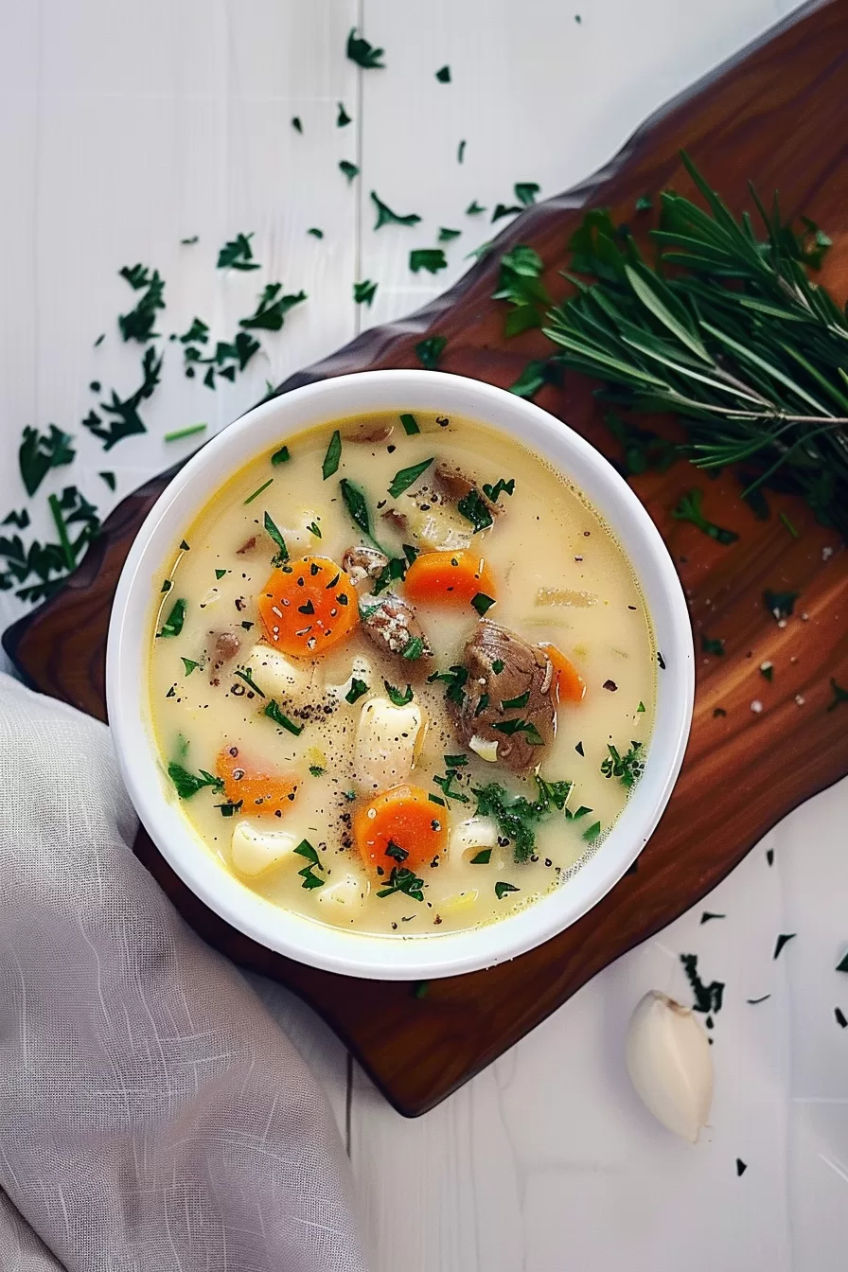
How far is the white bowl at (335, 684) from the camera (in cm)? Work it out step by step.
Opposite edges: (396, 369), (396, 979)
Actual size: about 16.5 cm
Apparent size = 979 - 369 = 610 px
Focal length: about 1960 px
Depth = focal length * actual size / apparent size = 1960 * 16.5 / 610 = 53.0 cm
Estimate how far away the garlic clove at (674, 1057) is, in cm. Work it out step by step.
Opposite edges: (669, 998), (669, 1131)
Actual size: about 4.0 cm
Apparent size = 1131 - 998 = 133 px
Depth = focal length * actual size / apparent size = 1960 * 4.0 / 133 = 58.9 cm
